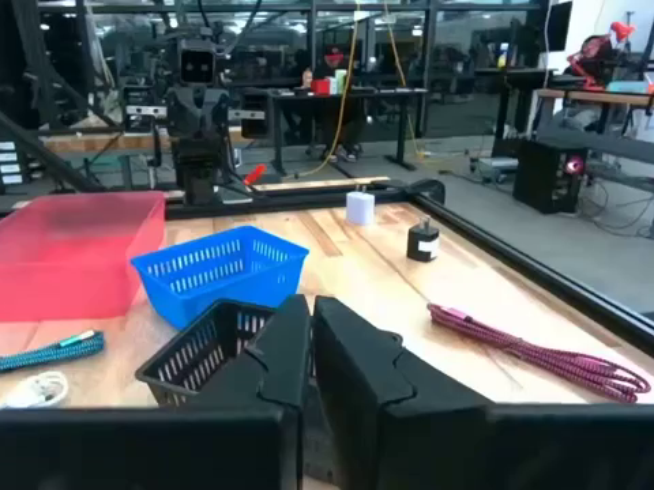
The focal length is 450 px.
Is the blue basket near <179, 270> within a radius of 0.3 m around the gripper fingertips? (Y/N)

N

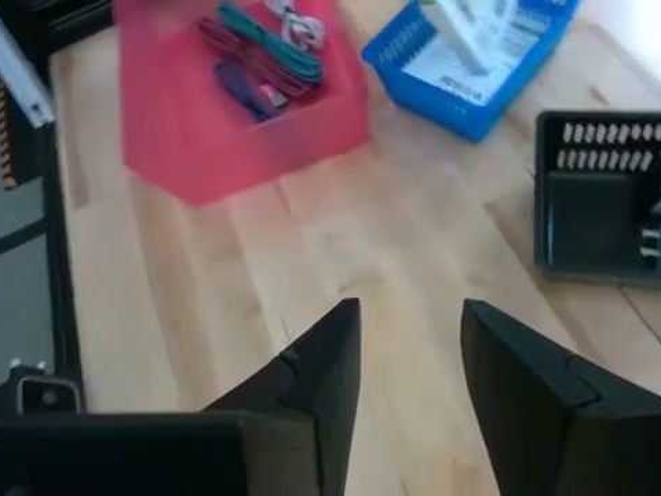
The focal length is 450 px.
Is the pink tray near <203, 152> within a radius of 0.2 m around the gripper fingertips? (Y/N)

N

